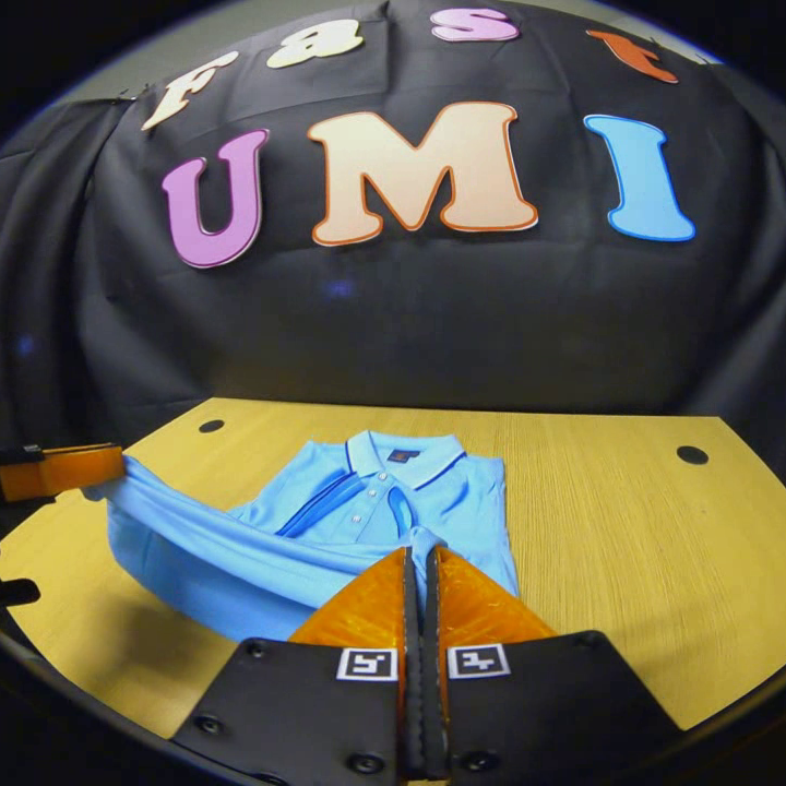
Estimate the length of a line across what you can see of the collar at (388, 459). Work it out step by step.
Real size ≈ 14.1 cm
Edge pixels: (348, 458), (454, 463)
Size in the image = √((454 - 348)² + (463 - 458)²) = 106 px
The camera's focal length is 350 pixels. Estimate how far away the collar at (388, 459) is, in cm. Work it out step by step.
Depth = focal length · real size / size in the image = 350 · 14.1 / 106 = 46.6 cm
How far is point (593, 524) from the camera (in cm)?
30.6
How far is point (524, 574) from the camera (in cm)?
26.2
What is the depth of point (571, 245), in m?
0.437
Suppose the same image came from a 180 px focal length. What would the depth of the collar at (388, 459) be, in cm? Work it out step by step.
Depth = focal length · real size / size in the image = 180 · 14.1 / 106 = 23.9 cm
